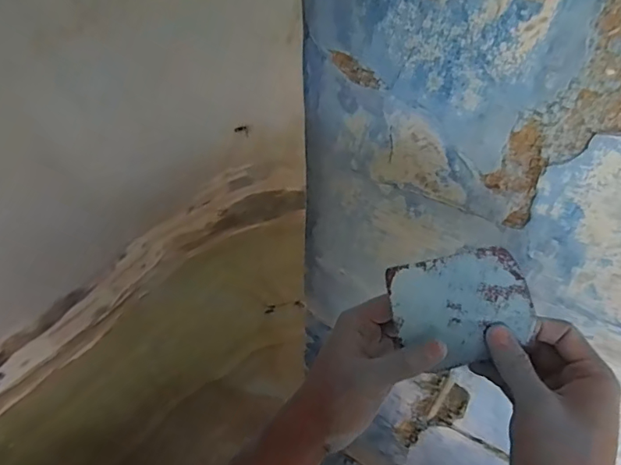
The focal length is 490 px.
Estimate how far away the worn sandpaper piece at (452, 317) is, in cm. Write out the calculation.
Opposite edges: (393, 332), (530, 295)
Real size ~ 10.4 cm
Apparent size = sqrt((530 - 393)**2 + (332 - 295)**2) = 142 px
Depth = focal length * real size / apparent size = 490 * 10.4 / 142 = 35.9 cm
